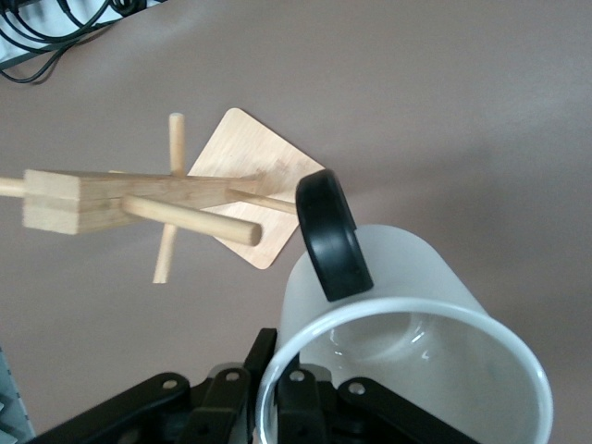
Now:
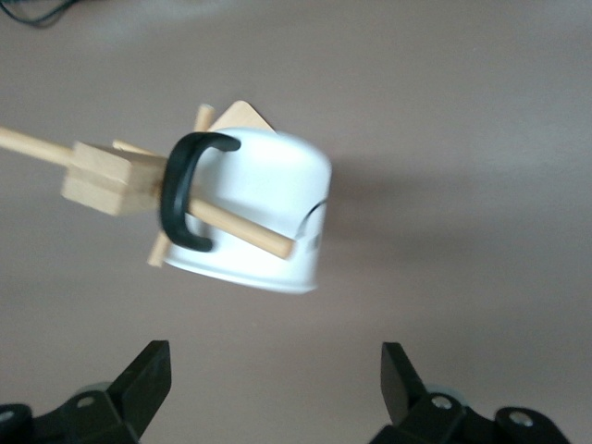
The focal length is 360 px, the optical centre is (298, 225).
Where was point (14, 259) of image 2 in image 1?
[54, 303]
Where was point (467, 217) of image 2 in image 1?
[491, 178]
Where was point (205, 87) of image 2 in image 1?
[196, 102]
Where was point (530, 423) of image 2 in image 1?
on the gripper
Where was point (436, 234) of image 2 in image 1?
[460, 202]
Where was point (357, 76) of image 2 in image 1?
[344, 56]
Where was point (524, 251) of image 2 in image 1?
[563, 202]
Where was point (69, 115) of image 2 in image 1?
[78, 158]
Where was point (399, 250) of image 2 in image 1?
[423, 226]
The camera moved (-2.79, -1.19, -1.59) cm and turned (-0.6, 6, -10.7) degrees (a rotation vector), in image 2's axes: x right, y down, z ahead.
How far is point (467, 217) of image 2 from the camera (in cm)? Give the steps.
Match in image 1: (491, 178)
Lens distortion: small
Corrected for the turn = (491, 178) rotated by (0.6, -6, 10.7) degrees = (451, 208)
Parallax in x = 451 - 467 = -16 px
Pixels from centre = 451 - 298 = 153 px
Depth = (focal length · move right - pixels from centre · move ahead) / parallax = (360 · (-2.79) - 153 · (-1.59)) / (-16) = (-1004.4 - (-243.27)) / (-16) = -761.13 / (-16) = 47.6 cm
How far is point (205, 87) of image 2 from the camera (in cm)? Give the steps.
Match in image 1: (196, 102)
Lens distortion: small
Corrected for the turn = (196, 102) rotated by (0.6, -6, 10.7) degrees = (180, 73)
Parallax in x = 180 - 205 = -25 px
Pixels from centre = 180 - 298 = -118 px
Depth = (focal length · move right - pixels from centre · move ahead) / parallax = (360 · (-2.79) - (-118) · (-1.59)) / (-25) = (-1004.4 - 187.62) / (-25) = -1192.02 / (-25) = 47.7 cm
